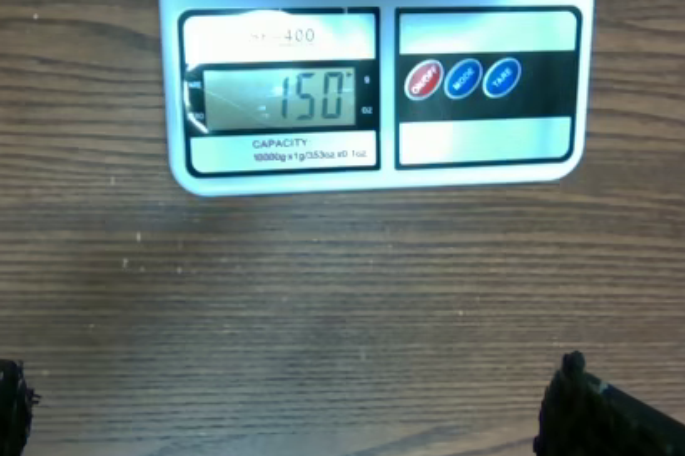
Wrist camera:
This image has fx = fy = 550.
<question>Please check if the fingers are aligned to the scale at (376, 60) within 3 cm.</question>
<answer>No.</answer>
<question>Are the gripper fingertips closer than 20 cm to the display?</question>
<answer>Yes.</answer>
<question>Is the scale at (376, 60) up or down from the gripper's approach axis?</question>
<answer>Up.</answer>
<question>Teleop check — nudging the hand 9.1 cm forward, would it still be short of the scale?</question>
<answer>Yes.</answer>
